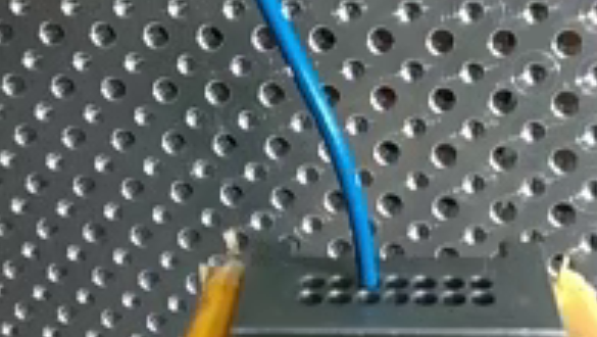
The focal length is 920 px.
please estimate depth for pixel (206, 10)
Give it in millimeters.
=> 315 mm
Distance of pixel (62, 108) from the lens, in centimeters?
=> 35.0 cm
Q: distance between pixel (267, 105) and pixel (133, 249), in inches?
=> 3.5 in
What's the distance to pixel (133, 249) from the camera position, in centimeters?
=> 36.8 cm
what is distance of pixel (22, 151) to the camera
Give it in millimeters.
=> 364 mm
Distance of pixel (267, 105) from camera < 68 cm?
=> Yes
